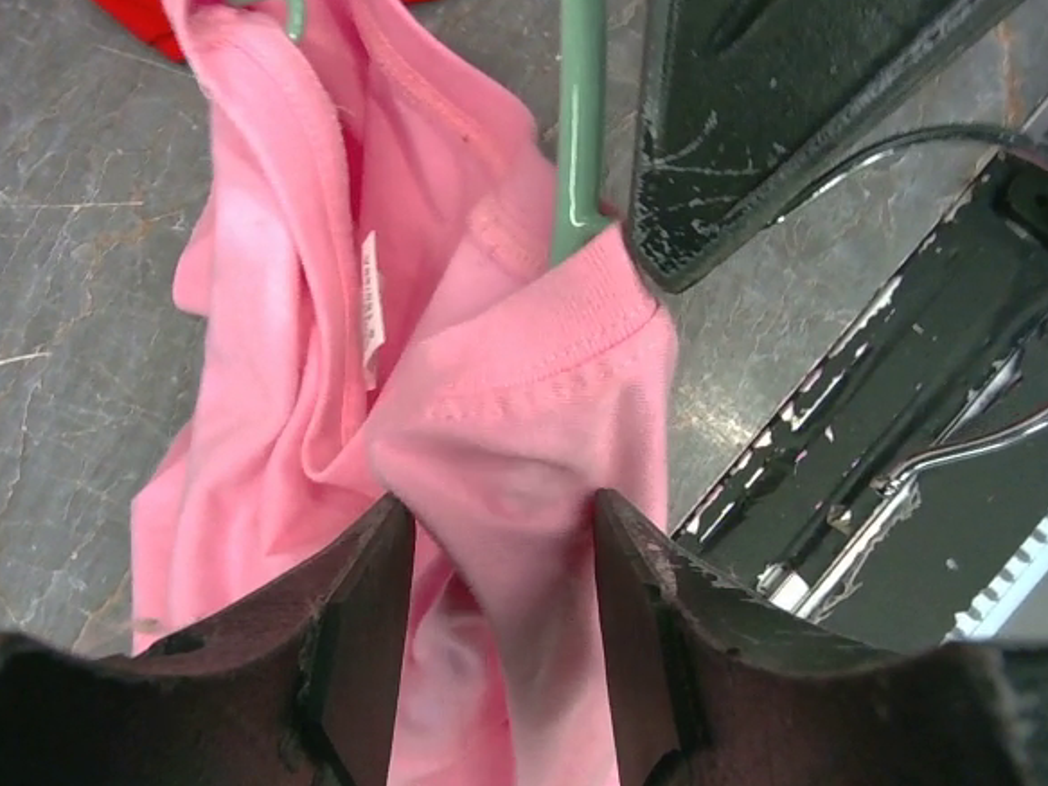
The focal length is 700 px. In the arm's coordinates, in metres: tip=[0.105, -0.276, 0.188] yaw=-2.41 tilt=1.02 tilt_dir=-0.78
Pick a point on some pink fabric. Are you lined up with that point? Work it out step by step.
Pink fabric: pixel (515, 401)
Where the gripper would land if lowered straight down: (501, 505)
Error right in the image ~ 0.005 m
Error up in the image ~ 0.018 m
Image right, in the arm's axes = (cos(yaw), sin(yaw)) = (cos(-2.41), sin(-2.41)) = (-0.744, -0.668)
Image up, in the arm's axes = (-sin(yaw), cos(yaw)) = (0.668, -0.744)
Move = error right * image right + error up * image up = 0.005 * (-0.744, -0.668) + 0.018 * (0.668, -0.744) = (0.008, -0.017) m
New position = tip + move = (0.105, -0.276) + (0.008, -0.017) = (0.113, -0.293) m
Length of the move = sqrt(0.008**2 + (-0.017)**2) = 0.019 m
Lined up (within 0.02 m)? 0.019 < 0.02, so yes
